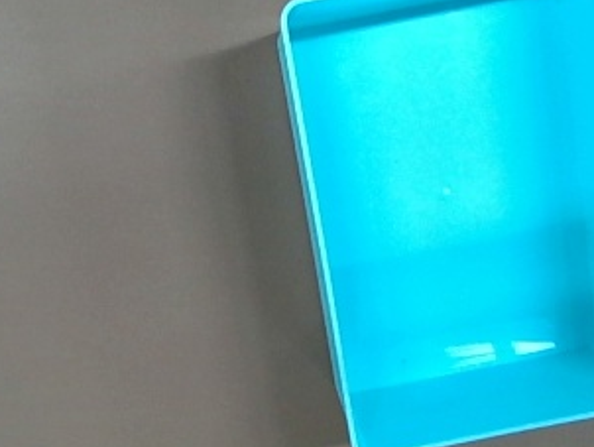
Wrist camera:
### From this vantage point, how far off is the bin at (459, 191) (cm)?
It's about 63.1 centimeters away.

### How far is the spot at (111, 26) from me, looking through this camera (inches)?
The camera is 22.5 inches from the spot at (111, 26).

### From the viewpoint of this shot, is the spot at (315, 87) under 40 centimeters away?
no

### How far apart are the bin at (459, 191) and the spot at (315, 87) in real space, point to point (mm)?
The distance is about 143 millimeters.

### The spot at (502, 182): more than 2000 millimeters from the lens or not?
no

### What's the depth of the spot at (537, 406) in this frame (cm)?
57.8 centimeters from the camera.

